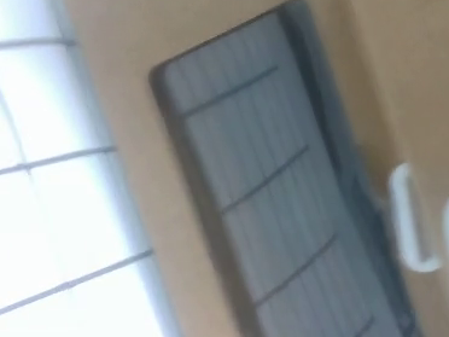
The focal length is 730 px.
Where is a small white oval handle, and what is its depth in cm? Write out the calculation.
Position in the image: (404, 221)
Edge pixels: (392, 173), (424, 272)
Size in the image = sqrt((424 - 392)^2 + (272 - 173)^2) = 104 px
Physical size: about 3.7 cm
Depth = focal length * physical size / size in the image = 730 * 3.7 / 104 = 26.0 cm
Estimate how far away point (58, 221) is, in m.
0.291
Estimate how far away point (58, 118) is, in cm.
30.6
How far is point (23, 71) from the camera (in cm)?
29.9
